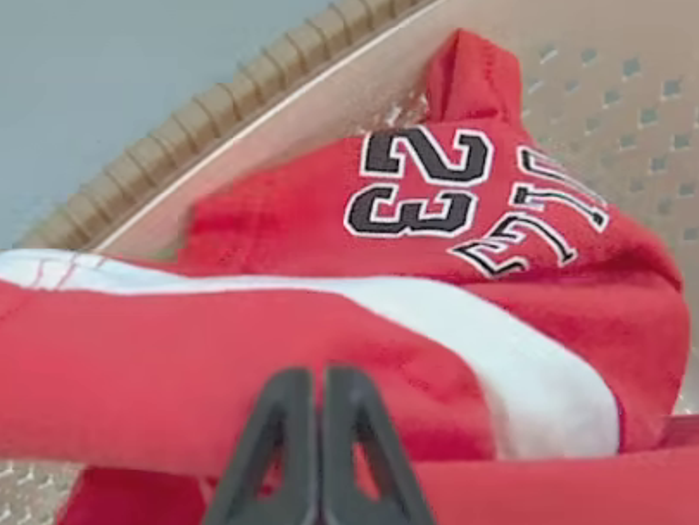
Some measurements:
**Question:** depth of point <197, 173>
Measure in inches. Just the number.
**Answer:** 7.3

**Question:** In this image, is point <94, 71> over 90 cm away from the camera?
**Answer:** no

